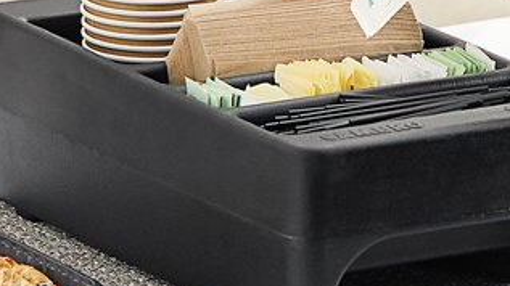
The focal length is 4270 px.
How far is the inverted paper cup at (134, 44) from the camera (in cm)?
274.5
